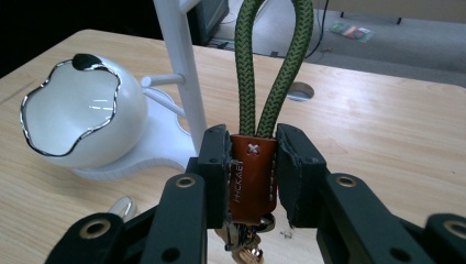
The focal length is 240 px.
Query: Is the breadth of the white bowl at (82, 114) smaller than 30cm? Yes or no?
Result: yes
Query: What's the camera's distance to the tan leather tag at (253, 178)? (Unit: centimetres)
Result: 9.9cm
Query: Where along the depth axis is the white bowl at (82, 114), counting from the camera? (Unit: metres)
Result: 0.318m
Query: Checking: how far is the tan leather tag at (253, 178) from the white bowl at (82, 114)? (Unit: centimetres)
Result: 30.6cm
